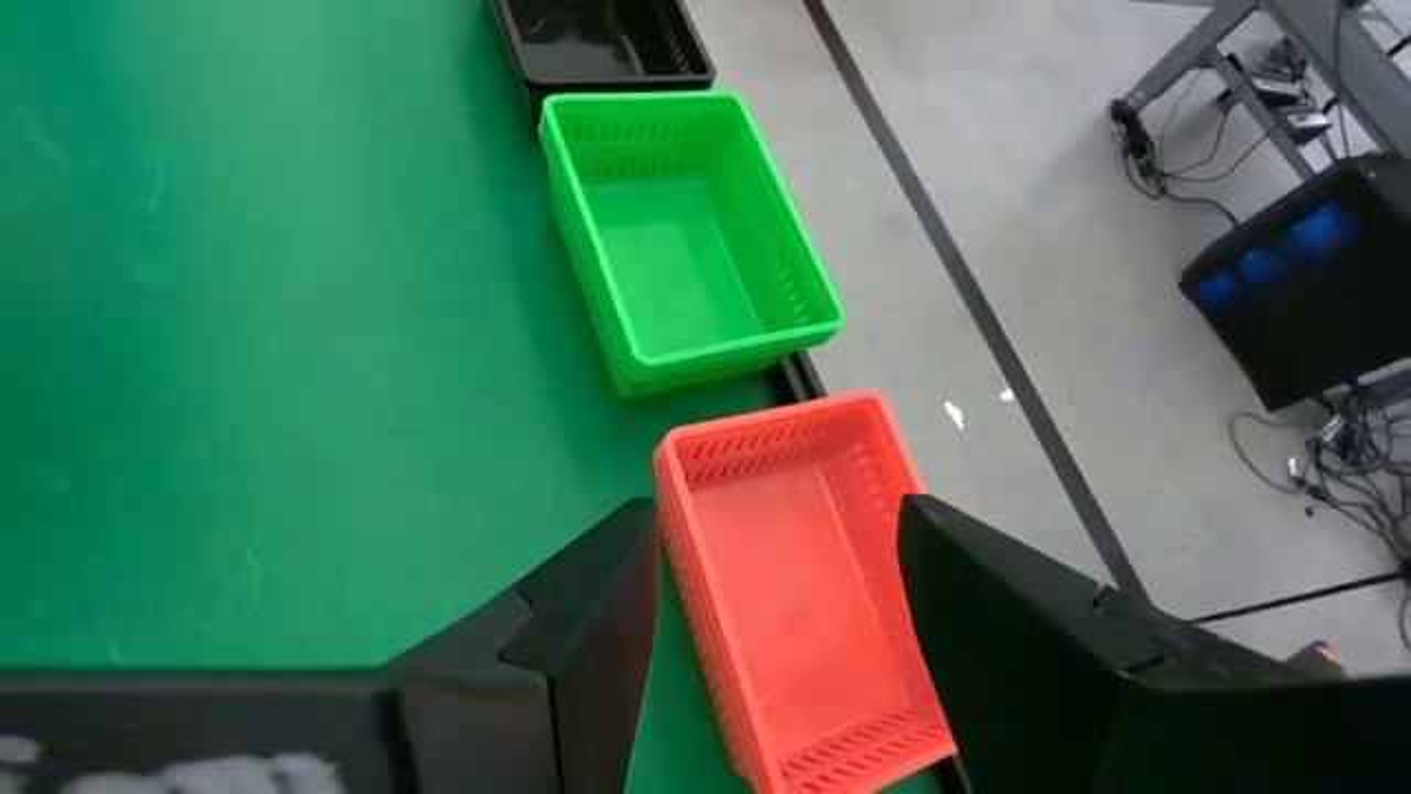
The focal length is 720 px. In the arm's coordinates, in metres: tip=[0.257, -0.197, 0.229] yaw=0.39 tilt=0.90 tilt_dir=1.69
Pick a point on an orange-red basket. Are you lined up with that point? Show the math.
Orange-red basket: at (805, 583)
Where the gripper would land if lowered straight down: (560, 693)
Error right in the image ≈ 0.111 m
Error up in the image ≈ 0.054 m
Image right, in the arm's axes = (cos(yaw), sin(yaw)) = (cos(0.39), sin(0.39)) = (0.925, 0.380)
Image up, in the arm's axes = (-sin(yaw), cos(yaw)) = (-0.380, 0.925)
Move = error right × image right + error up × image up = 0.111 × (0.925, 0.380) + 0.054 × (-0.380, 0.925) = (0.082, 0.092) m
Target = tip + move = (0.257, -0.197) + (0.082, 0.092) = (0.339, -0.105) m
Distance to move = √(0.082² + 0.092²) = 0.123 m
Lined up (within 0.02 m)? 0.123 ≥ 0.02, so no
